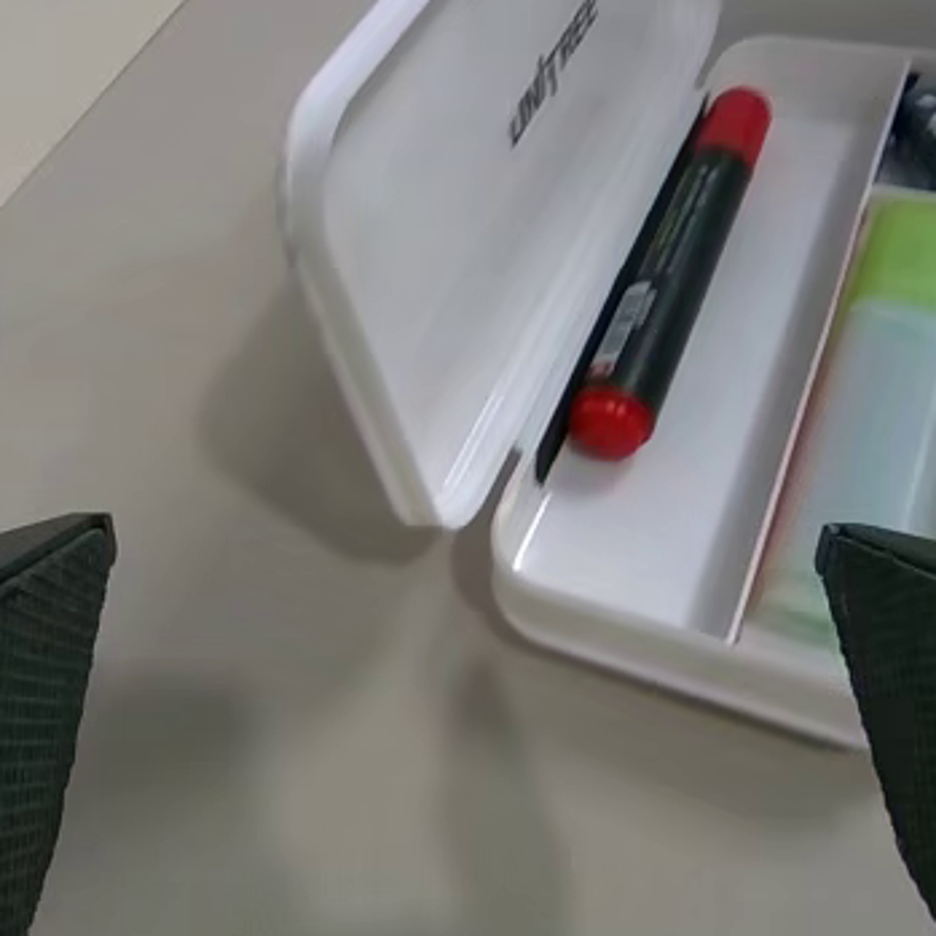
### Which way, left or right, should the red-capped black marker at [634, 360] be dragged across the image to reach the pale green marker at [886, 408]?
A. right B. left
A

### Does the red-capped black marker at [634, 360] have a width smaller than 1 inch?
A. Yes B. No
A

